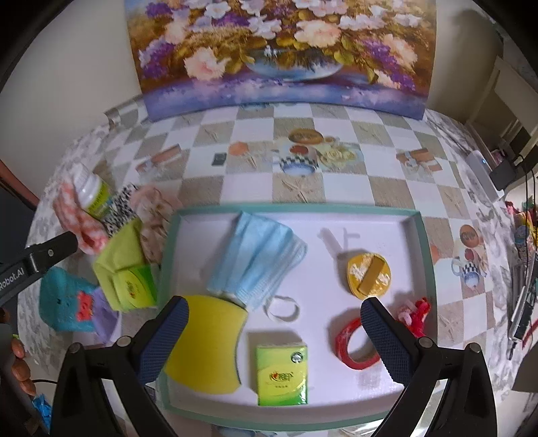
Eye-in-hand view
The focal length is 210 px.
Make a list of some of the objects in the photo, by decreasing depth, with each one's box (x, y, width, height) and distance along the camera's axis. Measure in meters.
1. pink scrunchie: [130, 186, 51, 78], 0.217 m
2. green cloth: [92, 217, 55, 94], 0.207 m
3. blue face mask: [207, 212, 100, 99], 0.198 m
4. yellow round container: [346, 253, 45, 47], 0.193 m
5. red tape roll: [335, 318, 45, 52], 0.170 m
6. red toy figurine: [397, 297, 34, 41], 0.165 m
7. white shallow tray: [159, 204, 278, 227], 0.160 m
8. yellow sponge: [164, 295, 83, 99], 0.156 m
9. green tissue pack: [256, 344, 52, 62], 0.155 m

